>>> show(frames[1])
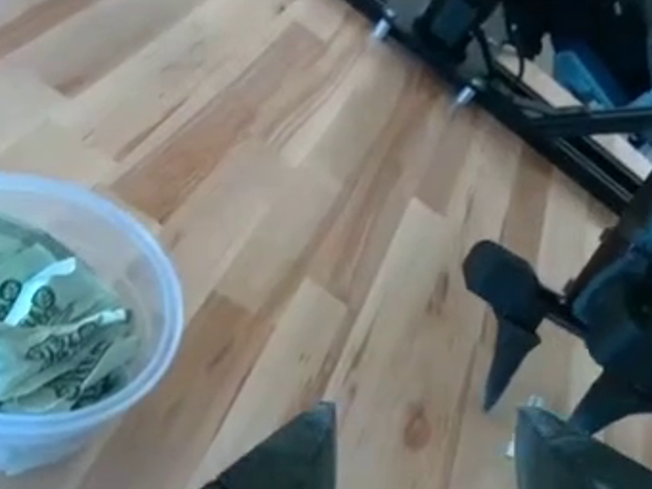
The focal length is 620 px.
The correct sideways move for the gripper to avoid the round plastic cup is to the right.
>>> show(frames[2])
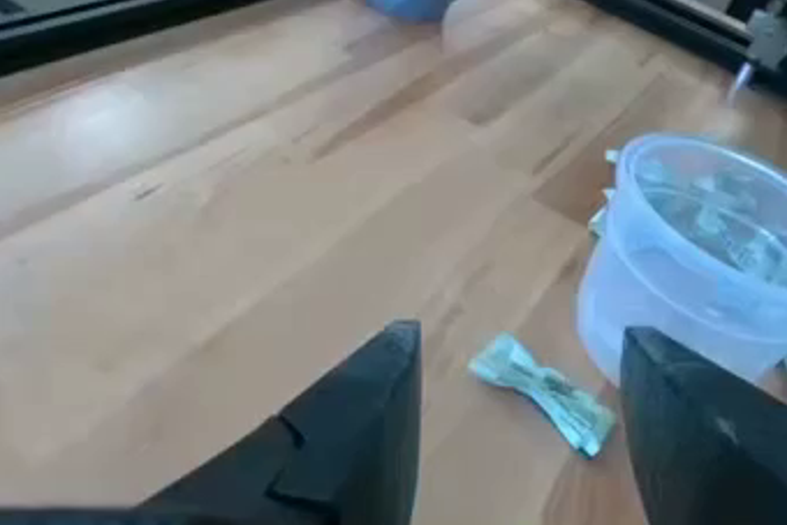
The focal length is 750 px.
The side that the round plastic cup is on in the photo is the right.
